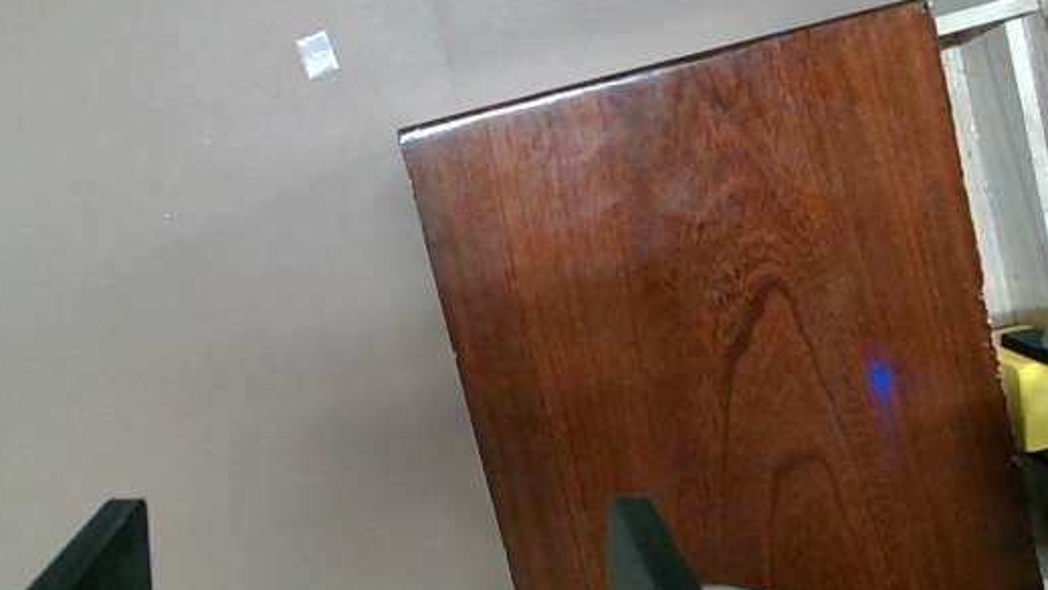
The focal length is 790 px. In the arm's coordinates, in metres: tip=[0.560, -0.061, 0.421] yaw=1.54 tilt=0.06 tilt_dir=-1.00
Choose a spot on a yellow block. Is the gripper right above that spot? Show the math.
Yellow block: at (1034, 384)
Where the gripper would land: (443, 234)
Offset right in the picture: about 0.311 m
Offset up in the picture: about -0.056 m
Picture right, in the arm's axes = (cos(yaw), sin(yaw)) = (cos(1.54), sin(1.54)) = (0.031, 1.000)
Picture up, in the arm's axes = (-sin(yaw), cos(yaw)) = (-1.000, 0.031)
Move = offset right * picture right + offset up * picture up = 0.311 * (0.031, 1.000) + (-0.056) * (-1.000, 0.031) = (0.066, 0.309) m
Goal = tip + move = (0.560, -0.061) + (0.066, 0.309) = (0.626, 0.248) m
Length of the move = sqrt(0.066^2 + 0.309^2) = 0.316 m
Lined up (within 0.02 m)? 0.316 >= 0.02, so no
